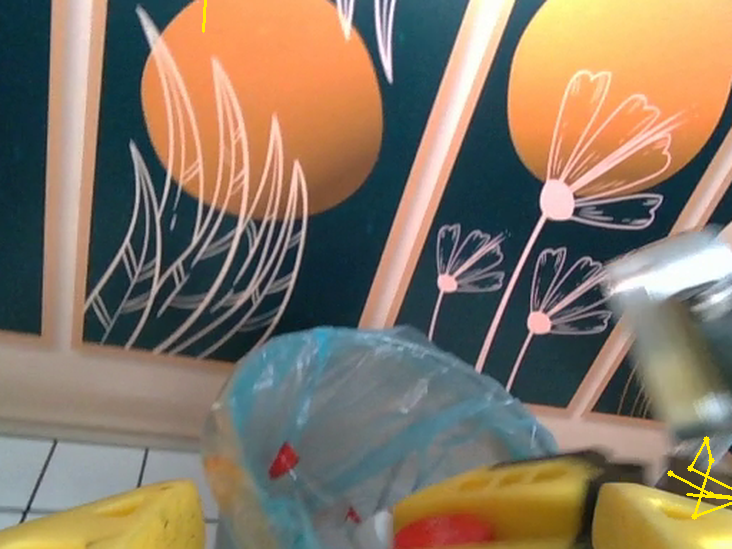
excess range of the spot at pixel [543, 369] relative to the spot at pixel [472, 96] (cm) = 19.5
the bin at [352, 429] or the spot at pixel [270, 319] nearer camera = bin at [352, 429]
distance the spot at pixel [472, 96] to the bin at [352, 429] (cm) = 35.7
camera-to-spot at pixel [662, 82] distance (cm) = 60.4
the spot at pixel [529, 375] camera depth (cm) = 78.0
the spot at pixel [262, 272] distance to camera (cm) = 64.5
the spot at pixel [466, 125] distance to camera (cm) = 59.7
